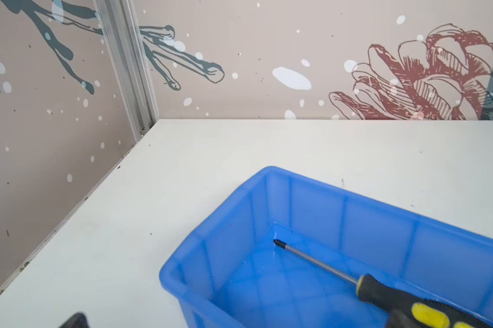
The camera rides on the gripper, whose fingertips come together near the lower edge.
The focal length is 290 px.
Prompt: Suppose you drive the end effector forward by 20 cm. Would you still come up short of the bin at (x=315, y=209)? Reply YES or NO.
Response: NO

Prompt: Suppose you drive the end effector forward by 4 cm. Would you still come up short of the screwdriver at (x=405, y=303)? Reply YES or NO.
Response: YES

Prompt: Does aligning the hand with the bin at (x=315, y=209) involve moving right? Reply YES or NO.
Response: YES

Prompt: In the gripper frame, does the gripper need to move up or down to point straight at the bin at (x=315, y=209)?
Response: down

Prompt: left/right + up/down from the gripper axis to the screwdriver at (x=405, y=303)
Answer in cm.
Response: 11.1 to the right, 7.6 down

